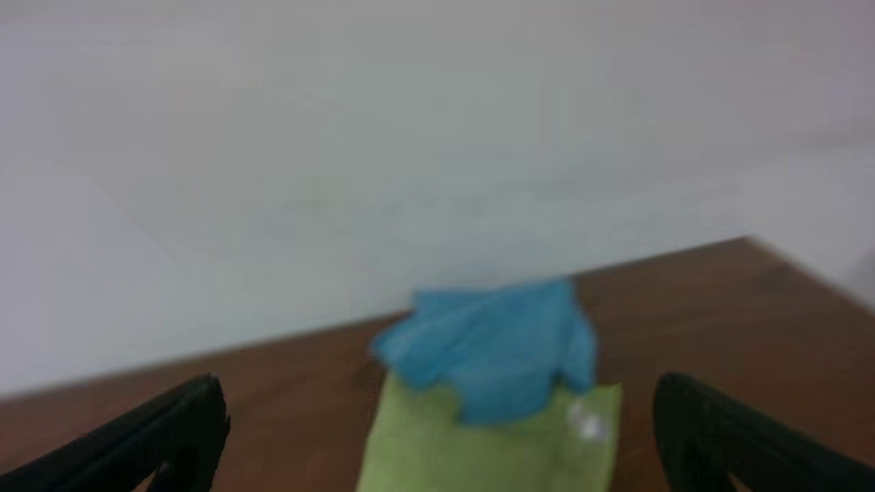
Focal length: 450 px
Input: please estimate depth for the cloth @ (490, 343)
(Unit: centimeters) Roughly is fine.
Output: 41 cm
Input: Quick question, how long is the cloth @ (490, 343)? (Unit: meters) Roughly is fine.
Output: 0.20 m
